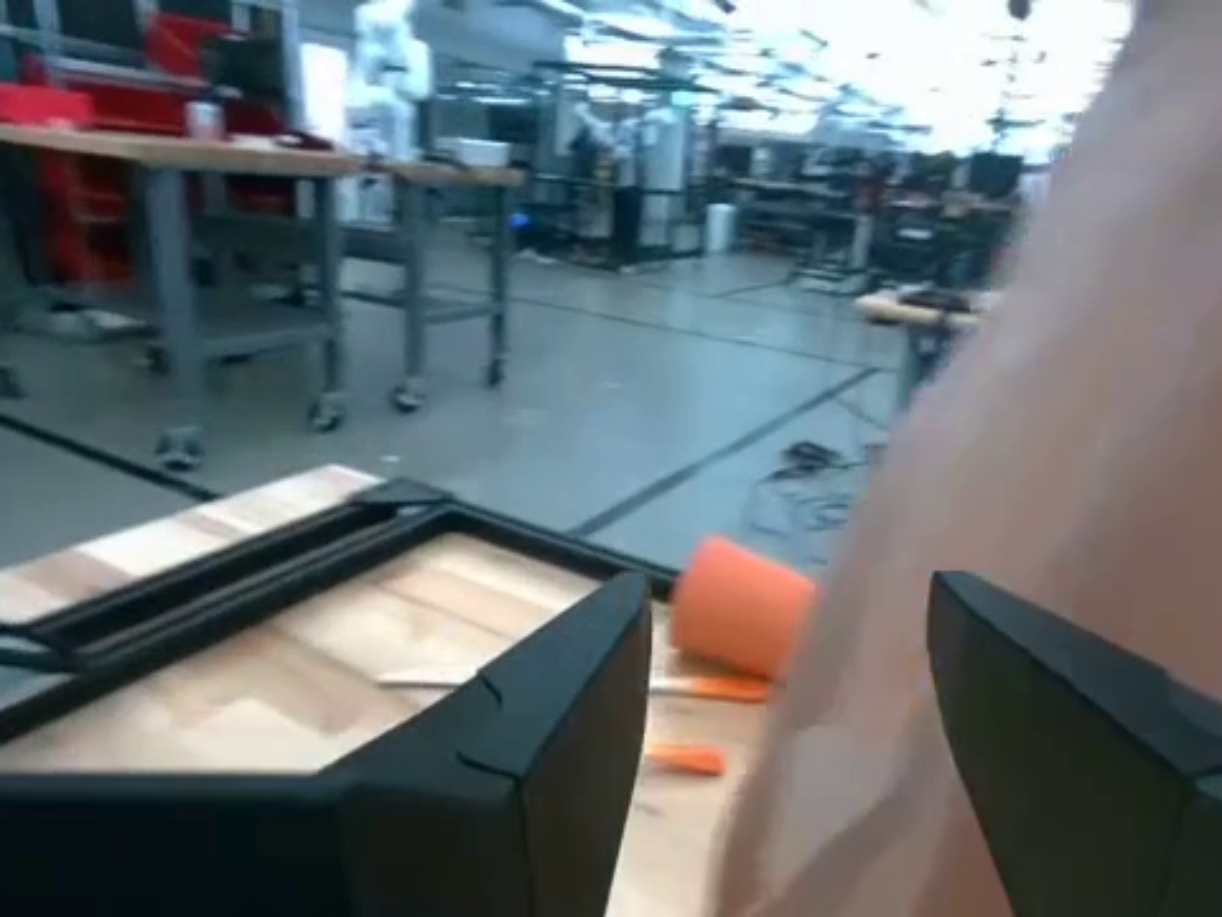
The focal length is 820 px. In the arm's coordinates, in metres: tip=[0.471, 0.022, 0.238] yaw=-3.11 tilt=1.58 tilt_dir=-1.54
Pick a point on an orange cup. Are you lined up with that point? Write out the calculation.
Orange cup: at (744, 607)
Spot straight below the gripper: below the image
Gap right in the image ≈ 0.020 m
Gap up in the image ≈ 0.352 m
Image right, in the arm's axes = (cos(yaw), sin(yaw)) = (cos(-3.11), sin(-3.11)) = (-1.000, -0.032)
Image up, in the arm's axes = (-sin(yaw), cos(yaw)) = (0.032, -1.000)
Move = gap right × image right + gap up × image up = 0.020 × (-1.000, -0.032) + 0.352 × (0.032, -1.000) = (-0.009, -0.353) m
Target = tip + move = (0.471, 0.022) + (-0.009, -0.353) = (0.462, -0.331) m
Length of the move = √((-0.009)² + (-0.353)²) = 0.353 m
Lined up (within 0.02 m)? 0.353 ≥ 0.02, so no
